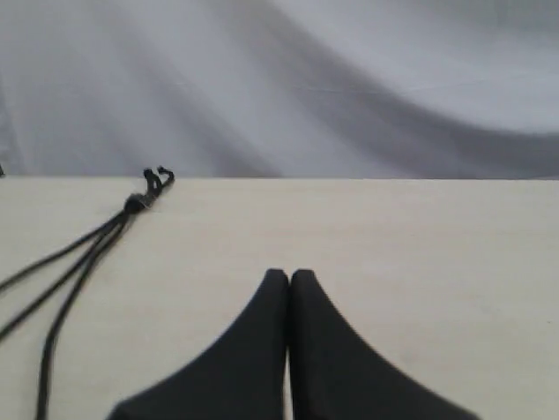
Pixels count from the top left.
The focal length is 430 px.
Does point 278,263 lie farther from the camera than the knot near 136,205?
no

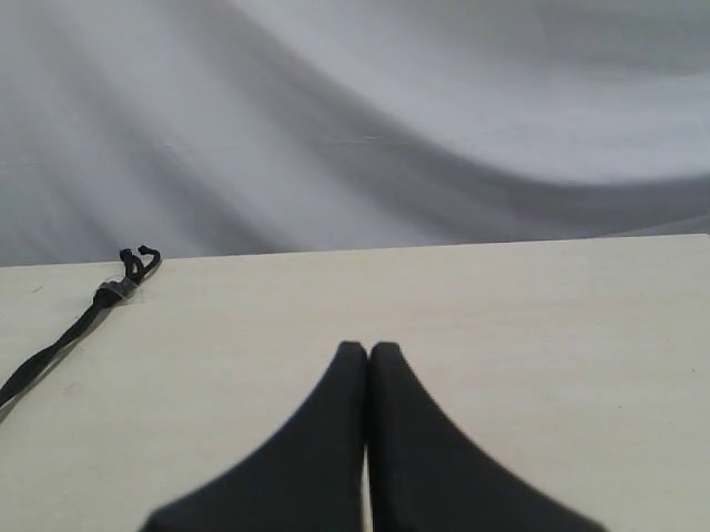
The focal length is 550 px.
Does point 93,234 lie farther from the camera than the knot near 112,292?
yes

